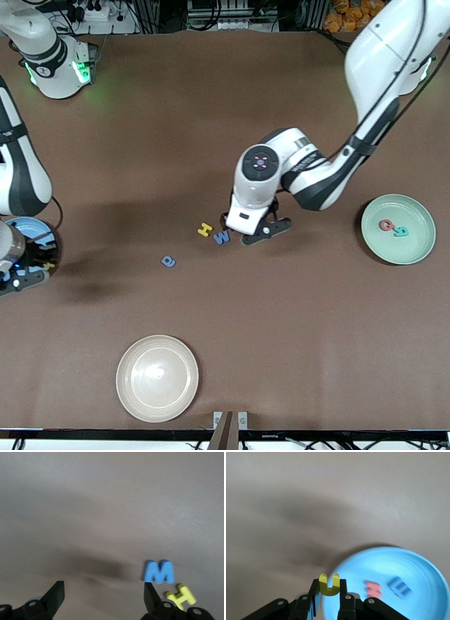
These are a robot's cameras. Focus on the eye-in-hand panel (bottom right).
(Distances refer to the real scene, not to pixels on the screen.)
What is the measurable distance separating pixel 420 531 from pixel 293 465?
0.726 feet

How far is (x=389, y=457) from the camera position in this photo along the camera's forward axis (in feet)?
0.637

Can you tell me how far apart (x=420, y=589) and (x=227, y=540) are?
34.0 cm

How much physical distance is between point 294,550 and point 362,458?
0.179 m

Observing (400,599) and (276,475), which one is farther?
(400,599)

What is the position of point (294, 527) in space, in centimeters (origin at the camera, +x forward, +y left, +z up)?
(22.2, 7.3, 1.5)

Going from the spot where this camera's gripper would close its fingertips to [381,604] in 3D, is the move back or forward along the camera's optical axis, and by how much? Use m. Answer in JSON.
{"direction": "back", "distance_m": 0.060}

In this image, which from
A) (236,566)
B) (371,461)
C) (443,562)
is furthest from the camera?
(236,566)

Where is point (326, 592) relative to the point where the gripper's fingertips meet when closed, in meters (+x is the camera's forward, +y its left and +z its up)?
(-0.021, 0.002, 0.001)

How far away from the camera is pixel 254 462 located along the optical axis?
0.205 meters

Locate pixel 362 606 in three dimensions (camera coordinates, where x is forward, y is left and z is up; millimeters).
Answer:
(111, -19, -58)

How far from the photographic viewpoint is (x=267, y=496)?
8.42 inches

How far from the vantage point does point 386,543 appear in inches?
8.59

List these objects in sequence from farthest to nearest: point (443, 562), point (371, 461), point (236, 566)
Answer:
point (236, 566) → point (443, 562) → point (371, 461)

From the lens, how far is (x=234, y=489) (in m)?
0.215

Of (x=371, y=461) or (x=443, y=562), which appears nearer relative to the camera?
(x=371, y=461)

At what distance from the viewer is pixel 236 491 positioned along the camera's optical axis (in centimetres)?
21.5

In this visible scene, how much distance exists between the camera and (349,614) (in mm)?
88

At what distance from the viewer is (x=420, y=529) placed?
211 mm

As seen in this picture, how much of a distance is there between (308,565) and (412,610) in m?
0.197

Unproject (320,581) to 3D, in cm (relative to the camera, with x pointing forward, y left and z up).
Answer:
(14.5, 1.9, -4.8)

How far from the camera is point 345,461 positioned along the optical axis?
0.650ft

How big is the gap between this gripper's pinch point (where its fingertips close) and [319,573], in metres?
0.075

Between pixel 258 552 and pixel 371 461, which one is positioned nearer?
pixel 371 461

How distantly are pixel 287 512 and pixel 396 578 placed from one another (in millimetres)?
209

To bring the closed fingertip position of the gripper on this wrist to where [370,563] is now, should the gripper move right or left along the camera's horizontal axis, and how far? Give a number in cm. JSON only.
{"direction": "right", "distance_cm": 6.3}

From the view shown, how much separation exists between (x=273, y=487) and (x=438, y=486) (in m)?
0.250
